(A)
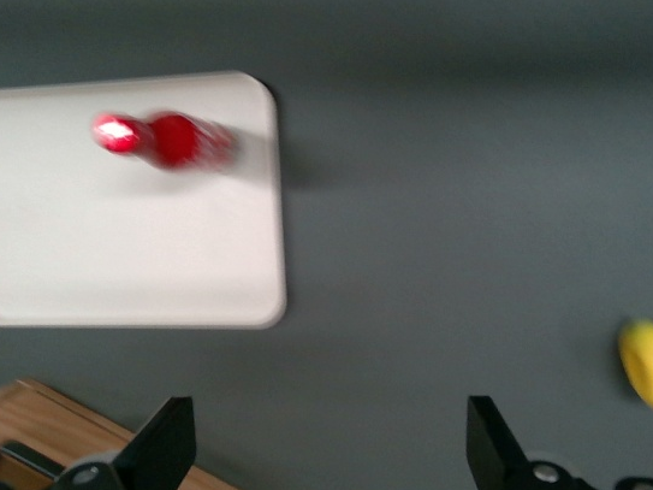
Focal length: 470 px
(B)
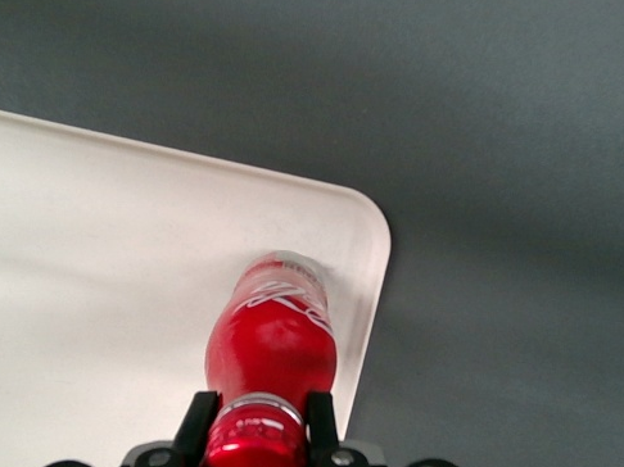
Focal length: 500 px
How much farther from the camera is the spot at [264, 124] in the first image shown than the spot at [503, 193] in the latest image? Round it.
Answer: 18 cm.
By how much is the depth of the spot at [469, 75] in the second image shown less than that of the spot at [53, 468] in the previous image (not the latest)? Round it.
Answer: 12 cm.
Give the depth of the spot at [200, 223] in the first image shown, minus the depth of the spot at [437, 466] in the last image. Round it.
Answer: 42 cm.
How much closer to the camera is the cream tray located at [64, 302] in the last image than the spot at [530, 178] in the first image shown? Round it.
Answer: 15 cm.
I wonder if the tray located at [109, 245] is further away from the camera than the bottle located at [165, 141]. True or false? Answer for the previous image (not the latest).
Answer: True.
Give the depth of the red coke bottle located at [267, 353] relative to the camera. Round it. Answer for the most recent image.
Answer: About 16 cm.
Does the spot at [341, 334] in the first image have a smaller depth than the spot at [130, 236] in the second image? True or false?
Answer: False.
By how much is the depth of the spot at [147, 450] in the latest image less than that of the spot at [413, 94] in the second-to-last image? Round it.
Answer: 37 cm.
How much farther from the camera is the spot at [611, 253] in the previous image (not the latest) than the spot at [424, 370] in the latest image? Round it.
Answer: 14 cm.
